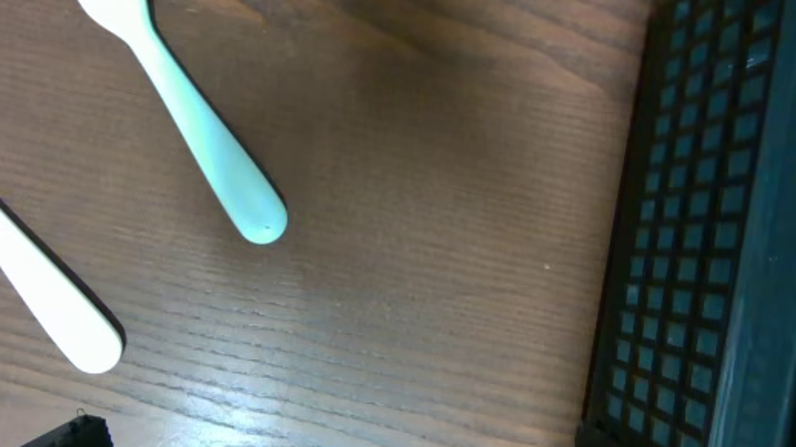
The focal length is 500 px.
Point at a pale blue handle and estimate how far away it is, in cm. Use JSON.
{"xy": [245, 191], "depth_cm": 21.6}
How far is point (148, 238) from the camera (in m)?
0.22
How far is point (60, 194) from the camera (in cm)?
21.4
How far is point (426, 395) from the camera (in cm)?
23.2
